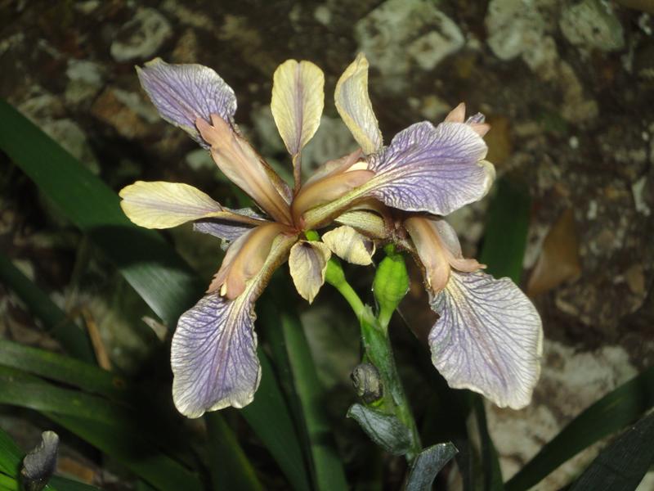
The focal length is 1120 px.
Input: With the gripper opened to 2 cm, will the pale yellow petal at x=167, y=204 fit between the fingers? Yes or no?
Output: yes
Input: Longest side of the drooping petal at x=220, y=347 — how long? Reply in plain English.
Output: Taking its longest dimension, the drooping petal at x=220, y=347 measures about 3.9 cm.
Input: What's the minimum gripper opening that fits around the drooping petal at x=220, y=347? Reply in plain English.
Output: The true width of the drooping petal at x=220, y=347 is 1.8 cm.
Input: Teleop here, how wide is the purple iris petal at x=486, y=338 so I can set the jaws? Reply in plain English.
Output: To fit around the purple iris petal at x=486, y=338, the fingers should spread 2.2 cm.
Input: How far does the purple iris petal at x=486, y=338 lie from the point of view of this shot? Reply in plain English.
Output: The purple iris petal at x=486, y=338 sits 21.0 cm from the camera.
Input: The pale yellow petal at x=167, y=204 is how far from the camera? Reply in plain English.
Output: The camera sees the pale yellow petal at x=167, y=204 at a depth of 21.7 cm.
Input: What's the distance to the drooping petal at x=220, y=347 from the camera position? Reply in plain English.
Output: Seen from the camera, the drooping petal at x=220, y=347 lies at a depth of 21.5 cm.
